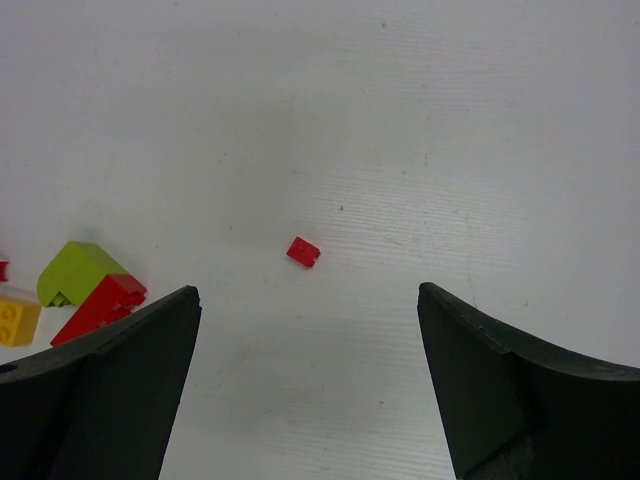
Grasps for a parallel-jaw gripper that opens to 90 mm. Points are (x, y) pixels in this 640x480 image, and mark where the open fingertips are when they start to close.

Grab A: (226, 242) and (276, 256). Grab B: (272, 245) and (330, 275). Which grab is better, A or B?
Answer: B

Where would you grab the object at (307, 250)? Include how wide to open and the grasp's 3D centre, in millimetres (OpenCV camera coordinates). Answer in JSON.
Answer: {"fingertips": [[291, 274], [318, 232]], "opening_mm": 38, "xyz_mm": [-13, 8, 298]}

